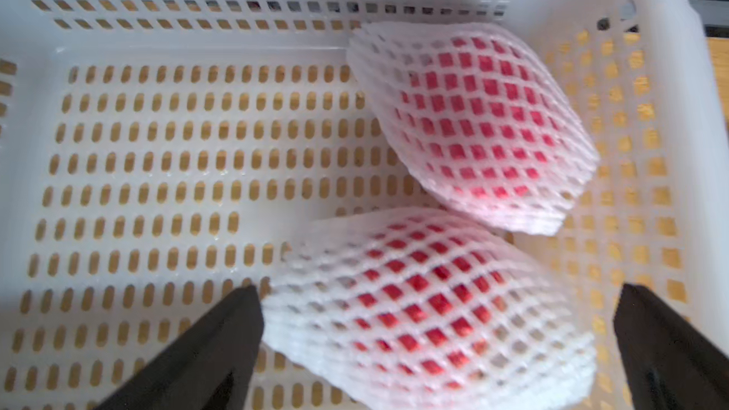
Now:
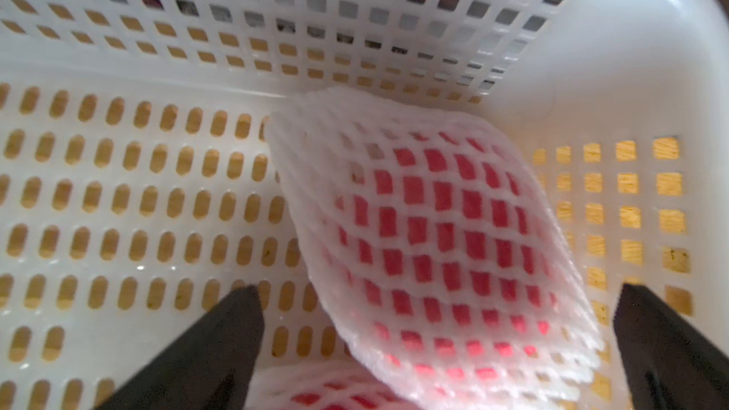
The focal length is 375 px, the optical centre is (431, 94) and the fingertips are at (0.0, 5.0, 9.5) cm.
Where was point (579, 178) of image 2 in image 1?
[576, 57]
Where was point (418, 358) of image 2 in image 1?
[473, 184]
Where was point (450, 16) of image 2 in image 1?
out of view
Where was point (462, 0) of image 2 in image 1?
out of view
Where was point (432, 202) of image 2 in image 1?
[463, 85]
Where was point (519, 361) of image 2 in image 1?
[542, 180]
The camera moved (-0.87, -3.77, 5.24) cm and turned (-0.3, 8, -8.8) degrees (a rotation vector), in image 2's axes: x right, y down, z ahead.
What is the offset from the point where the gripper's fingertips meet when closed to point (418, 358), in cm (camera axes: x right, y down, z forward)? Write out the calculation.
Same point in image 1: (473, 184)
Lens distortion: small
Corrected for the turn = (473, 184) rotated by (0.3, -8, 8.8) degrees = (407, 183)
Shift in y = 183 − 358 = -175 px
Pixels from centre = 183 − 94 = 89 px
Depth = (focal length × move down − pixels from centre × move ahead) ÷ shift = (375 × (-3.77) − 89 × 5.24) ÷ (-175) = (-1413.75 − 466.36) ÷ (-175) = -1880.11 ÷ (-175) = 10.7 cm
Right of the camera ≈ -0.4 cm
Down from the camera ≈ 7.1 cm
From the fingertips = (right, down, depth) − fingertips = (-0.4, 7.1, 10.7) − (0.0, 5.0, 9.5) = (-0.4, 2.1, 1.2) cm
Between the fingers? no
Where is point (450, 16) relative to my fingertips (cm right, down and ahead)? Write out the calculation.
Same point in image 1: out of view, so can't triangulate
Estimated depth ≈ 12.4 cm
Right of the camera ≈ 0.6 cm
Down from the camera ≈ -2.4 cm
From the fingertips = (right, down, depth) − fingertips = (0.6, -2.4, 12.4) − (0.0, 5.0, 9.5) = (0.6, -7.4, 2.9) cm
Between the fingers? no
